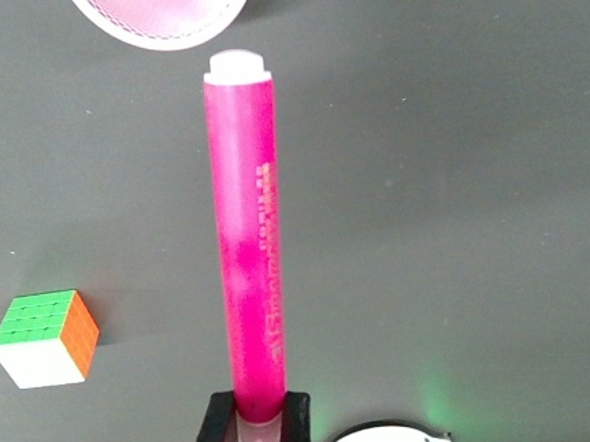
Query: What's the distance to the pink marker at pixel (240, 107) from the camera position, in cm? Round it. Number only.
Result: 12
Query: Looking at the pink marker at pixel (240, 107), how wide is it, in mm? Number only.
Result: 15
